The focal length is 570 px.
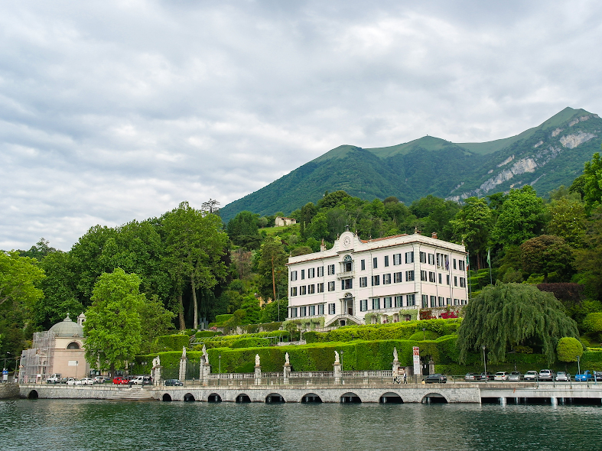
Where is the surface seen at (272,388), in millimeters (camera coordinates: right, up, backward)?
(-2546, -14924, -52248)

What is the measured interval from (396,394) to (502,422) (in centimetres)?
1423

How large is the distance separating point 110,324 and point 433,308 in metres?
36.2

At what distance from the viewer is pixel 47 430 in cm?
3745

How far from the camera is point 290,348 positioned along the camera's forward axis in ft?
189

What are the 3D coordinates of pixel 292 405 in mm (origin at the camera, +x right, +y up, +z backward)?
(-685, -15383, -48722)

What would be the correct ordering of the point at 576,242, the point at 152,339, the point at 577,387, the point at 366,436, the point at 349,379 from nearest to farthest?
the point at 366,436, the point at 577,387, the point at 349,379, the point at 576,242, the point at 152,339

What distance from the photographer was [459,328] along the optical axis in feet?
159

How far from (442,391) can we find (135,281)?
131 ft

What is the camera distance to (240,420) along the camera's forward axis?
1545 inches

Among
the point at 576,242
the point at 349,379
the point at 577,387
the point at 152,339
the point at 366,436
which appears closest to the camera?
the point at 366,436

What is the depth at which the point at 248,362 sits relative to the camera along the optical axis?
198 feet

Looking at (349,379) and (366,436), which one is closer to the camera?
(366,436)

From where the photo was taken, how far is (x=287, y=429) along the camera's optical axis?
1330 inches

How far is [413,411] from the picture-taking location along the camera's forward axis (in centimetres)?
3941

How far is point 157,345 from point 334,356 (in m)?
28.7

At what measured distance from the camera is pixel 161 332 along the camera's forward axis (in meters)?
78.0

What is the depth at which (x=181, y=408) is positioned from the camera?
4961cm

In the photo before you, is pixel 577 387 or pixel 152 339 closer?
pixel 577 387

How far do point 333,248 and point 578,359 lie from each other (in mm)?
39611

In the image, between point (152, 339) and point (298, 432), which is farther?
point (152, 339)

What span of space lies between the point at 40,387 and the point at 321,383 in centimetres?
3524

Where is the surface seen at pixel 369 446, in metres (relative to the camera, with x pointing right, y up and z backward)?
(3.32, -10.62, -27.24)
